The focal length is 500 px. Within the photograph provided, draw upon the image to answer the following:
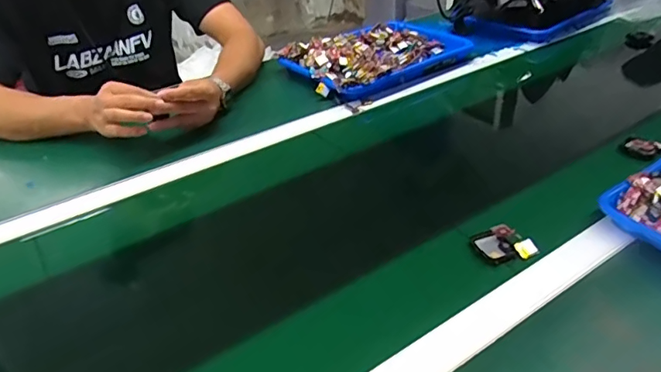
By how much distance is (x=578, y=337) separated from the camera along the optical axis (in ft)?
1.411

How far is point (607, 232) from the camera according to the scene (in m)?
0.575

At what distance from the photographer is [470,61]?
0.986 m

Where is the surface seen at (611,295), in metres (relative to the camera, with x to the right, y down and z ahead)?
(0.263, 0.102, 0.468)

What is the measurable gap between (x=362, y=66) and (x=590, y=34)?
61.4cm

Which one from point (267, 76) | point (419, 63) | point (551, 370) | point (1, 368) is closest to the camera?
point (551, 370)

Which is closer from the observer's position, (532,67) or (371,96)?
(371,96)

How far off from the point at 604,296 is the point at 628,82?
1638mm

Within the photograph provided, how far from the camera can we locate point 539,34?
1040 millimetres

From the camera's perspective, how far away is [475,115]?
2.427 metres

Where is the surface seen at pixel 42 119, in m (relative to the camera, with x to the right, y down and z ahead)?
(-0.448, -0.103, 0.779)

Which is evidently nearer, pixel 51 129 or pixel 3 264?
pixel 3 264

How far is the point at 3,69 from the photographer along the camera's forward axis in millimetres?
931

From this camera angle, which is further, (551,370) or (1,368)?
(1,368)

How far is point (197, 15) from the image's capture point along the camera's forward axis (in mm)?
1068

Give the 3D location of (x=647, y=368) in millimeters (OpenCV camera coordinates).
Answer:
(262, 151, 415)

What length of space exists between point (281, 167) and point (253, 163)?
1.80 inches

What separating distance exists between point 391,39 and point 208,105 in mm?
453

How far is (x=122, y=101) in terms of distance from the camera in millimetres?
692

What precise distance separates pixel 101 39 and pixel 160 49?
0.121 meters

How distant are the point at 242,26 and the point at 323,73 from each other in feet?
0.759

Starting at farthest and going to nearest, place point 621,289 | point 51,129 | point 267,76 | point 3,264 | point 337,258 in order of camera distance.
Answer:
1. point 337,258
2. point 267,76
3. point 51,129
4. point 3,264
5. point 621,289

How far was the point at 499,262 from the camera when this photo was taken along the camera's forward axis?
21.08 inches
